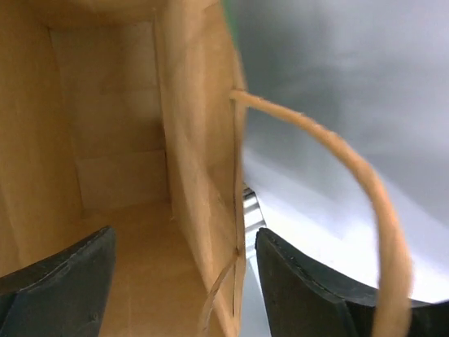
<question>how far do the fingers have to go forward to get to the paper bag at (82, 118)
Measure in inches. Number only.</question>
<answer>8.3</answer>
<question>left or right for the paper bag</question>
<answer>left</answer>
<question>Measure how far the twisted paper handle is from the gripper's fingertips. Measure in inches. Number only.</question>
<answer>4.3</answer>
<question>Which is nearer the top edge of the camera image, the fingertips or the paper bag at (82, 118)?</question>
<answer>the paper bag at (82, 118)</answer>
